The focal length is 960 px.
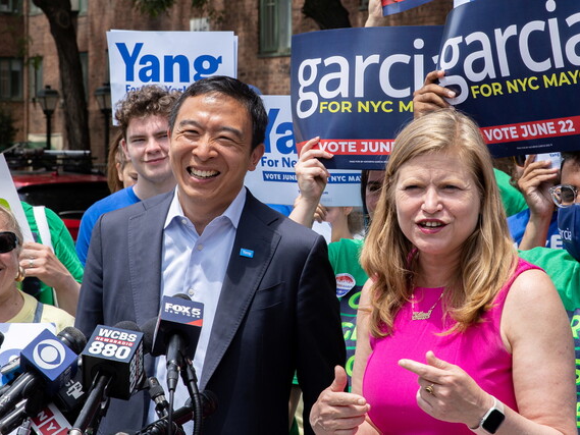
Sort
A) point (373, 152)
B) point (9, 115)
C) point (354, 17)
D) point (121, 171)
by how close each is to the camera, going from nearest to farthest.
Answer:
point (373, 152) → point (121, 171) → point (354, 17) → point (9, 115)

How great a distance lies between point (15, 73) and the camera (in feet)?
122

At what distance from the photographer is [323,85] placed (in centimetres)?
467

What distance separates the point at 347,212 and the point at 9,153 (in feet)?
48.8

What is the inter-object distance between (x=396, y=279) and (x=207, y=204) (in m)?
0.84

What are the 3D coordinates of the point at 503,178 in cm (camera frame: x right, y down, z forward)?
(130, -24, 585)

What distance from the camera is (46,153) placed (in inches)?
585

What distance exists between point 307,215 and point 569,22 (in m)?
1.39

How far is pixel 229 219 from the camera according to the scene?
3.60 m

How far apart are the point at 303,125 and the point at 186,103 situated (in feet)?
3.87

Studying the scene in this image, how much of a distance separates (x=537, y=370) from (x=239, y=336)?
112cm

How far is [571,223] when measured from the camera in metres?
3.82

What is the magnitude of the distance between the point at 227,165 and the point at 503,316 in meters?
1.24

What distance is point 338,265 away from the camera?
4560 mm

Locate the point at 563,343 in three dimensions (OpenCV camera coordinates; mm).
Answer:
(773, 357, 2714)

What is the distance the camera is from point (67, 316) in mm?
4335

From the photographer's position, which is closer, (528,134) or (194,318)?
(194,318)

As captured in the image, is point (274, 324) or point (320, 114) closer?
point (274, 324)

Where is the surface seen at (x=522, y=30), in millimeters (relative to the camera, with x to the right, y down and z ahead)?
(970, -783, 4006)

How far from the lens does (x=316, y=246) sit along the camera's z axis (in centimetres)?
354

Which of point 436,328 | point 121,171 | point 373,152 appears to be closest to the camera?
point 436,328

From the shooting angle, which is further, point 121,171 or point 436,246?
point 121,171

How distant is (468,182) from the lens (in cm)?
298
